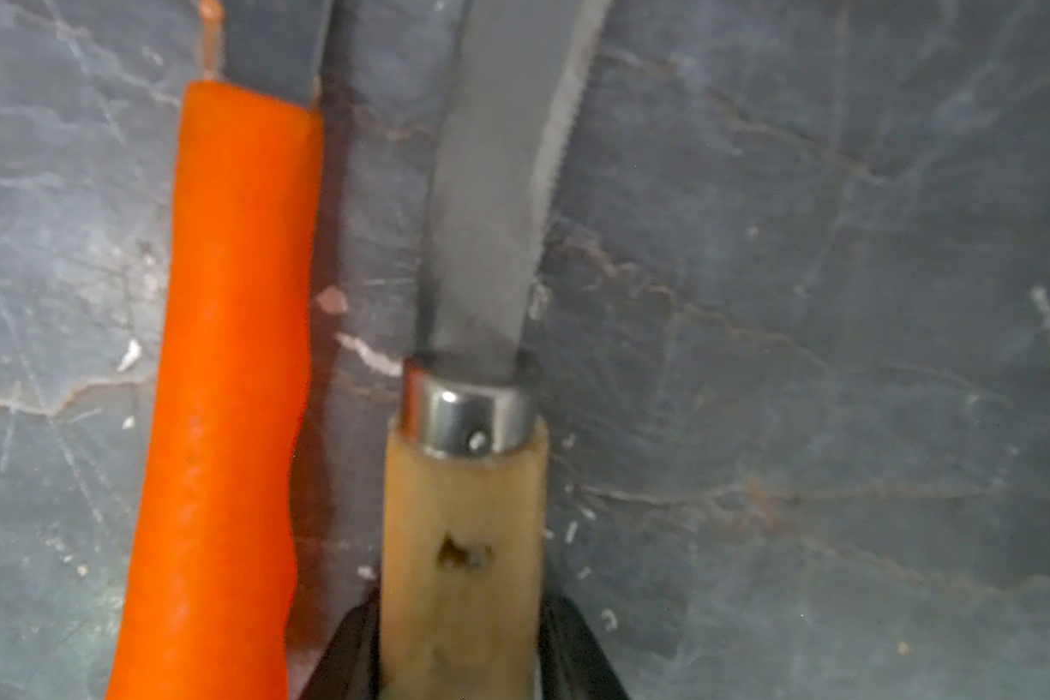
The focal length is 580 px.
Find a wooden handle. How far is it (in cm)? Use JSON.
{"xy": [464, 517], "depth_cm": 6.7}
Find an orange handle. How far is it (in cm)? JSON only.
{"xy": [195, 693], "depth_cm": 8.0}
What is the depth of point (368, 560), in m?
0.09
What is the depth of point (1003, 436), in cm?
8.4
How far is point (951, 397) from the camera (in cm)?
8.2
